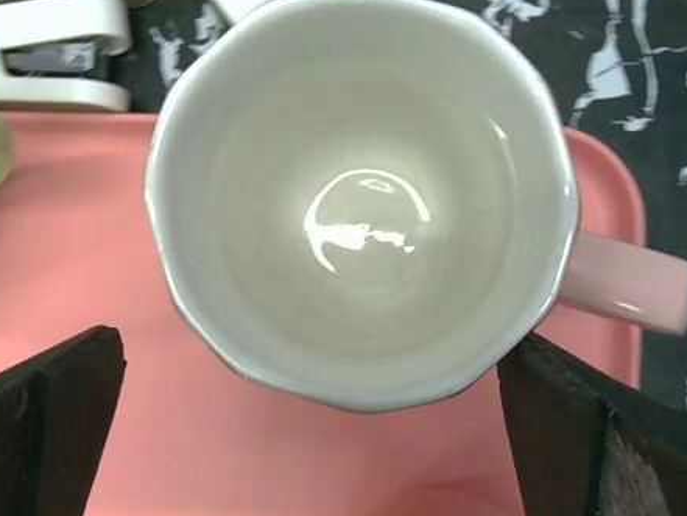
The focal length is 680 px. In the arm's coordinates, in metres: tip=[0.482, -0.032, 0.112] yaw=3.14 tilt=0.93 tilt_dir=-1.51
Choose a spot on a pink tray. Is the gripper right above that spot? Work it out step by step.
Pink tray: pixel (245, 473)
Spot straight below the gripper: (305, 342)
Offset right in the image ≈ -0.034 m
Offset up in the image ≈ -0.052 m
Image right, in the arm's axes = (cos(yaw), sin(yaw)) = (cos(3.14), sin(3.14)) = (-1.000, 0.002)
Image up, in the arm's axes = (-sin(yaw), cos(yaw)) = (-0.002, -1.000)
Move = offset right × image right + offset up × image up = -0.034 × (-1.000, 0.002) + (-0.052) × (-0.002, -1.000) = (0.034, 0.052) m
New position = tip + move = (0.482, -0.032) + (0.034, 0.052) = (0.516, 0.020) m
Length of the move = √(0.034² + 0.052²) = 0.062 m
Lined up (within 0.02 m)? 0.062 ≥ 0.02, so no
